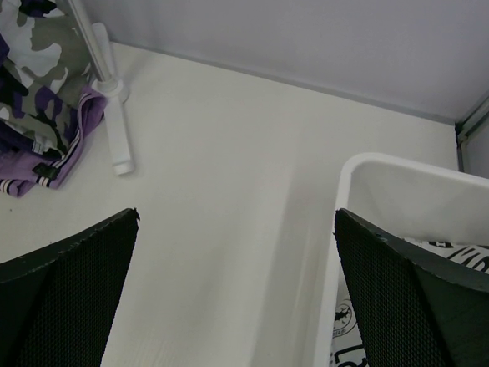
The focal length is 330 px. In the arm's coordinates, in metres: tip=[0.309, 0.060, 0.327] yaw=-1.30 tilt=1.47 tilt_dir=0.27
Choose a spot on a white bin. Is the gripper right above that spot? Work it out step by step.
White bin: pixel (417, 200)
Going straight down, the gripper lands at: (222, 325)
Gap right in the picture ~ 0.225 m
Gap up in the picture ~ 0.120 m
Picture right, in the arm's axes = (cos(yaw), sin(yaw)) = (cos(-1.30), sin(-1.30)) = (0.267, -0.964)
Picture up, in the arm's axes = (-sin(yaw), cos(yaw)) = (0.964, 0.267)
Move = gap right * picture right + gap up * picture up = 0.225 * (0.267, -0.964) + 0.120 * (0.964, 0.267) = (0.176, -0.185) m
Target = tip + move = (0.309, 0.060) + (0.176, -0.185) = (0.485, -0.125) m
Distance to move = sqrt(0.176**2 + (-0.185)**2) = 0.255 m
Lined up (within 0.02 m)? 0.255 >= 0.02, so no
